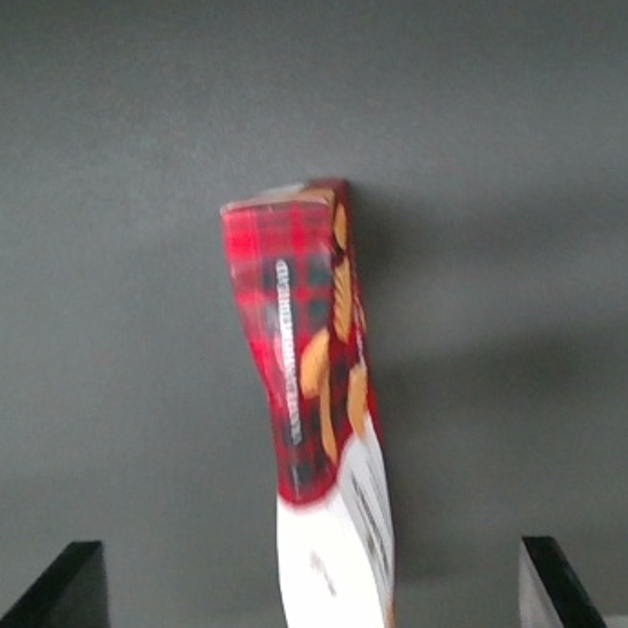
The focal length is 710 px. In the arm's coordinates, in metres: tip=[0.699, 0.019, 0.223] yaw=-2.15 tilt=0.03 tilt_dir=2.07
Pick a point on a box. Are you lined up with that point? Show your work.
Box: at (321, 419)
Where the gripper would land: (331, 396)
Offset right in the picture ≈ -0.004 m
Offset up in the picture ≈ -0.007 m
Picture right, in the arm's axes = (cos(yaw), sin(yaw)) = (cos(-2.15), sin(-2.15)) = (-0.547, -0.837)
Picture up, in the arm's axes = (-sin(yaw), cos(yaw)) = (0.837, -0.547)
Move = offset right · picture right + offset up · picture up = -0.004 · (-0.547, -0.837) + (-0.007) · (0.837, -0.547) = (-0.004, 0.007) m
Goal = tip + move = (0.699, 0.019) + (-0.004, 0.007) = (0.695, 0.026) m
Length of the move = √((-0.004)² + 0.007²) = 0.008 m
Lined up (within 0.02 m)? 0.008 < 0.02, so yes
